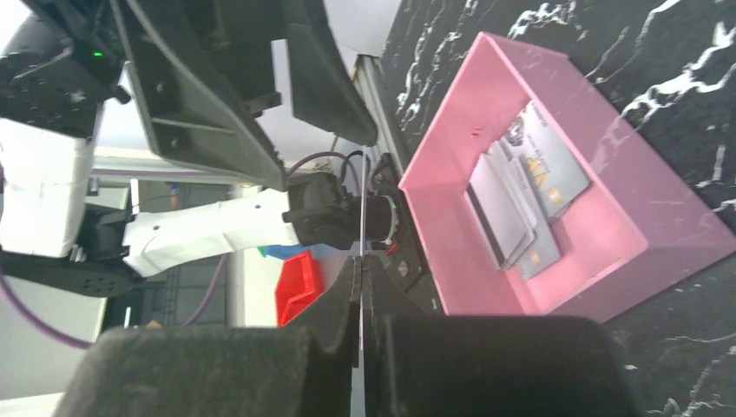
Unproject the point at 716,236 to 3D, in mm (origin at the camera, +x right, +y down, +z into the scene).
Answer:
(160, 11, 171)

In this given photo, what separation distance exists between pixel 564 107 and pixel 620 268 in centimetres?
9.5

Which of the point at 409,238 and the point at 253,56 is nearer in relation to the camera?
the point at 253,56

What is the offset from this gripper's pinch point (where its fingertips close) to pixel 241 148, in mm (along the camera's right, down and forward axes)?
(-54, -49, 33)

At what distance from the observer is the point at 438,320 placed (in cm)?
3.4

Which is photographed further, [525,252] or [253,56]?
[525,252]

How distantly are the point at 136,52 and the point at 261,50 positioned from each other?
0.256 feet

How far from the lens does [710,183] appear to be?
0.613ft

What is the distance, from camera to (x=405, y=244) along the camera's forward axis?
49.1cm

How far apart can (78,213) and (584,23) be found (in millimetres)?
462

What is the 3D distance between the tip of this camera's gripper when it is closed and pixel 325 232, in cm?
30.1

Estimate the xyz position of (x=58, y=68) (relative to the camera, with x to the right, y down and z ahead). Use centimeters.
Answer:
(-20.0, -9.3, 24.0)

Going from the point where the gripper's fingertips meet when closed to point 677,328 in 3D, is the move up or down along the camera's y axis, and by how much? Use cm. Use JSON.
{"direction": "down", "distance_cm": 4.5}

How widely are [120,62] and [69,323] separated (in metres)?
2.666

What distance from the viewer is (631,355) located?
0.221 meters

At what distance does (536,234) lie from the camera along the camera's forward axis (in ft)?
0.893

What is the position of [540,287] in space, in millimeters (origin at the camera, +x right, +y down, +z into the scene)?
(128, 56, 279)

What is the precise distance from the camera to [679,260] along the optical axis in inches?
6.63

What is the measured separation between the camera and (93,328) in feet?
7.408

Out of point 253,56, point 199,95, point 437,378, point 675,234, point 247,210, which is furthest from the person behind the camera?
point 247,210

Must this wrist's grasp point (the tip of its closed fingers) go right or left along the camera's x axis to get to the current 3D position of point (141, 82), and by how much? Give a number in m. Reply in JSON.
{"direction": "left", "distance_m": 0.101}

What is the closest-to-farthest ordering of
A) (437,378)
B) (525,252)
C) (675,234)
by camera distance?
(437,378) < (675,234) < (525,252)

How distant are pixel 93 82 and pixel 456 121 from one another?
0.845 ft

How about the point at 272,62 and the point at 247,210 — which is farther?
the point at 247,210

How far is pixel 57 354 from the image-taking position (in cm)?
212.9

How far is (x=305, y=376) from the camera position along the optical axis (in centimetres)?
3.3
